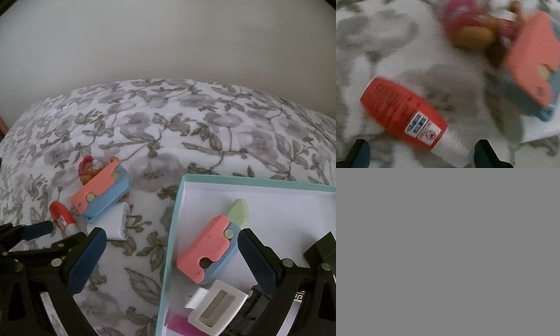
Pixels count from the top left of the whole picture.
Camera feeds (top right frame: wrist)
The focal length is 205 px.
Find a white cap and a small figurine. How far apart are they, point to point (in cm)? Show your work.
White cap: at (452, 148), depth ≈ 11.9 cm
Small figurine: at (474, 21), depth ≈ 12.2 cm
Difference in the image plane ≈ 8.0 cm
Depth difference = 12.2 − 11.9 = 0.3 cm
Total distance = √(difference in the image plane² + depth difference²) = √(8.0² + 0.3²) = 8.0 cm
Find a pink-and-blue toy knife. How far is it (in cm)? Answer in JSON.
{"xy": [536, 65], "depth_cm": 9.9}
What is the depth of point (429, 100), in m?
0.137
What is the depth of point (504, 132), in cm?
13.4
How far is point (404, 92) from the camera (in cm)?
11.6
